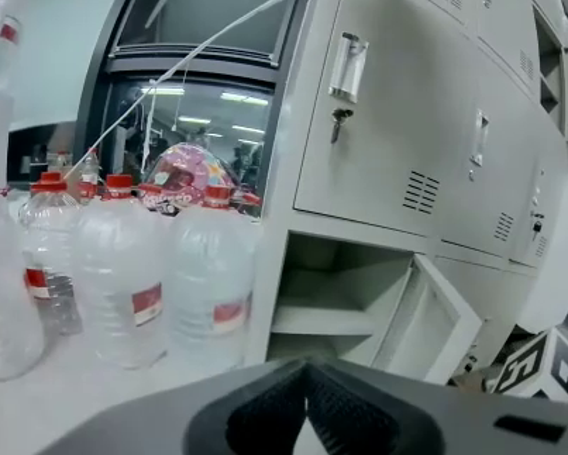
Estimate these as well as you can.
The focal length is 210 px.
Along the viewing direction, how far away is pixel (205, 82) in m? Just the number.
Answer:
0.948
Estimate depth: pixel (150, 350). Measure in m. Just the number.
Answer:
0.485
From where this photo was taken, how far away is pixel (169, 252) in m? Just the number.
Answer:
0.468
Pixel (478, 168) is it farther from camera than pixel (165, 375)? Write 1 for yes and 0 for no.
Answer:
0
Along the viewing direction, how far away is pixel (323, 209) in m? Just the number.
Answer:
0.298
